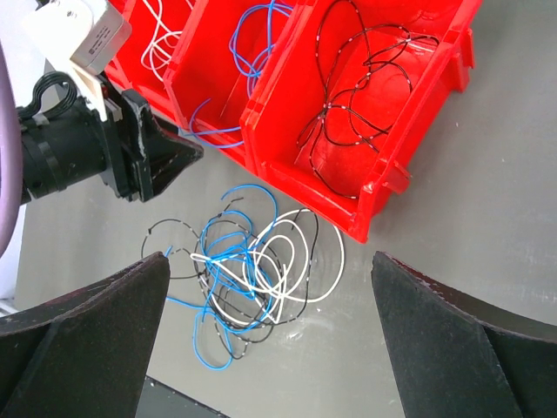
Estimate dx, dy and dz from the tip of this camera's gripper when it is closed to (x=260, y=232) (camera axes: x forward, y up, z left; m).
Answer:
(0.212, -0.001, 0.015)

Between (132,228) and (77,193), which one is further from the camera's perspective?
(77,193)

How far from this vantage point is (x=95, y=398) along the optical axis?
0.284 feet

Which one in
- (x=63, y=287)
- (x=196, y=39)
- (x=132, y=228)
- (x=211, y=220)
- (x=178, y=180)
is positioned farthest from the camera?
(x=63, y=287)

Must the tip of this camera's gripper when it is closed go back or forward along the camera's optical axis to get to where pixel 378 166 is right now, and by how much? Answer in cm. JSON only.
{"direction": "forward", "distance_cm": 7.3}

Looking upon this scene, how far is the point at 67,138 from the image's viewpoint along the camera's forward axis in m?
0.244

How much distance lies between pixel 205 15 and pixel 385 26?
0.553 ft

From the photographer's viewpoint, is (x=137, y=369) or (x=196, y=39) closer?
(x=137, y=369)

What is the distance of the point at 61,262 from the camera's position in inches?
22.61

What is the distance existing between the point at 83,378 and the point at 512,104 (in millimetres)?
303

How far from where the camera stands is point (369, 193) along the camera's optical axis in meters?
0.224

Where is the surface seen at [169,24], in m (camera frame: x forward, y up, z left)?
(0.426, 0.236, 0.138)

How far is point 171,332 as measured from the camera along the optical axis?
1.375 ft

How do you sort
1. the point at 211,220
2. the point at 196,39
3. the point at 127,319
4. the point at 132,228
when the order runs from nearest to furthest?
the point at 127,319
the point at 196,39
the point at 211,220
the point at 132,228

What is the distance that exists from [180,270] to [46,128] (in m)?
0.227

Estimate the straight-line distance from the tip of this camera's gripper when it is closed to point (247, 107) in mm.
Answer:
171

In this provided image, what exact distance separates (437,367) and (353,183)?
231 millimetres

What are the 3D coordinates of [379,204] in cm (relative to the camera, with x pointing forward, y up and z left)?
(27.0, 0.6, -8.0)

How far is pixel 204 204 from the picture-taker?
1.338 ft

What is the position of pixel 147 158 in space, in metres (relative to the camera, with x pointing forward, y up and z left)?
(0.278, 0.043, 0.107)

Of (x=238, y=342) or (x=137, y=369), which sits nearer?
(x=137, y=369)

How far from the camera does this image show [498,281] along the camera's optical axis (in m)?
0.246

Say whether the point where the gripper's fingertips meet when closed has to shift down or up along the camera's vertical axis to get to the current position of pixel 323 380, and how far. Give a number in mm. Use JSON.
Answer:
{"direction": "down", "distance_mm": 133}

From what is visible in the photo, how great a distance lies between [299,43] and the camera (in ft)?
0.874

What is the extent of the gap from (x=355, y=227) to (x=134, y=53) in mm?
348

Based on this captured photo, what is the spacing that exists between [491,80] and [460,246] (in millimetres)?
129

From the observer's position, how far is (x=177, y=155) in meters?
0.311
